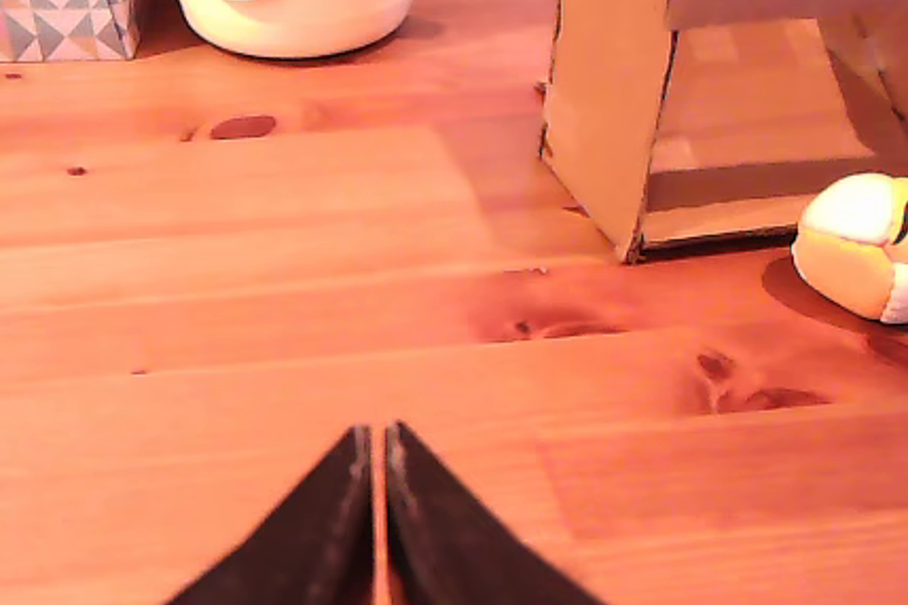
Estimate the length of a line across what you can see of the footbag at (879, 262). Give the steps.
Real size ≈ 5.4 cm
Opposite edges: (864, 319), (904, 178)
Apparent size = √((904 − 864)² + (319 − 178)²) = 147 px
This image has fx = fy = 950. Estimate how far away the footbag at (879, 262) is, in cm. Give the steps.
Distance from the camera = focal length × real size / apparent size = 950 × 5.4 / 147 = 34.9 cm
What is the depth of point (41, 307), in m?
0.390
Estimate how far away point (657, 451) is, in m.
0.316
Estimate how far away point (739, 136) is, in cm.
44.4
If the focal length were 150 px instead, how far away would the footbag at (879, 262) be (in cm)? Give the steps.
Distance from the camera = focal length × real size / apparent size = 150 × 5.4 / 147 = 5.5 cm
